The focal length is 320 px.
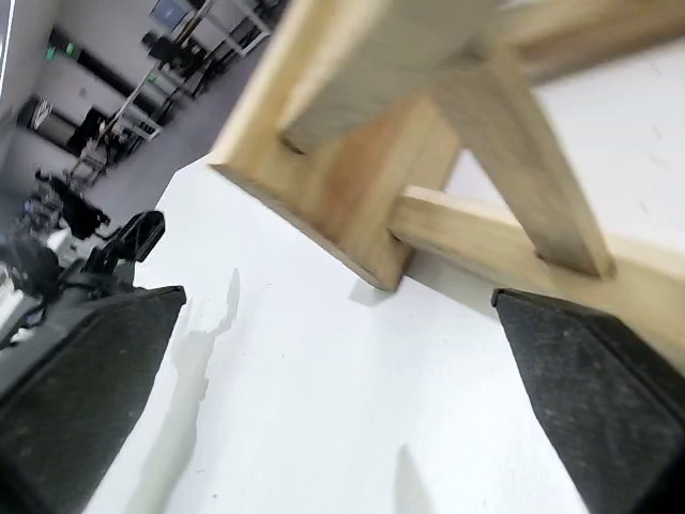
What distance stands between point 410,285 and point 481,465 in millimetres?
111

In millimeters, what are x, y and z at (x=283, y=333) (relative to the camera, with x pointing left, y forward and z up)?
(51, 284, -51)

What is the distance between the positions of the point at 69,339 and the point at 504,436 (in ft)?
0.532

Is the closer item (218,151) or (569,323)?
(569,323)

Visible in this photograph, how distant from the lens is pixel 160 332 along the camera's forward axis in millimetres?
89

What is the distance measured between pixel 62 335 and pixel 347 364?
0.583ft

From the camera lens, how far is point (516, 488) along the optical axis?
0.133 metres

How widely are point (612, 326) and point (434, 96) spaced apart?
74 millimetres

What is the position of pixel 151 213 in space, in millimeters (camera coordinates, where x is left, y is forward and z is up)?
(209, 358, 68)

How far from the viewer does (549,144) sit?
95 millimetres

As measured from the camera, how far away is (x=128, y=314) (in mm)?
76

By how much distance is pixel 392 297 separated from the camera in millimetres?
227

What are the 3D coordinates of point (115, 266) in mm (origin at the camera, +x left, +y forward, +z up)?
(232, 335, 10)

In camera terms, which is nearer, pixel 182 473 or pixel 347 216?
pixel 347 216

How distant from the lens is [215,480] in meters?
0.248

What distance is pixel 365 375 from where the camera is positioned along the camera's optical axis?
209 millimetres

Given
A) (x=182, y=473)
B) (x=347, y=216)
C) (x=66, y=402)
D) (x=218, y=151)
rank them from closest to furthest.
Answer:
(x=66, y=402) < (x=218, y=151) < (x=347, y=216) < (x=182, y=473)

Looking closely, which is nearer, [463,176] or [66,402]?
[66,402]

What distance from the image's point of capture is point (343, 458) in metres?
0.190

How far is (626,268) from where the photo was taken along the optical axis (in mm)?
126

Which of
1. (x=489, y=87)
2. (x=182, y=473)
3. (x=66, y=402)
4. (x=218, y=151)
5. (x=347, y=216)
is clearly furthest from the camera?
(x=182, y=473)

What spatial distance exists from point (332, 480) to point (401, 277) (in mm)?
133

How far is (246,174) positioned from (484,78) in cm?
9.0
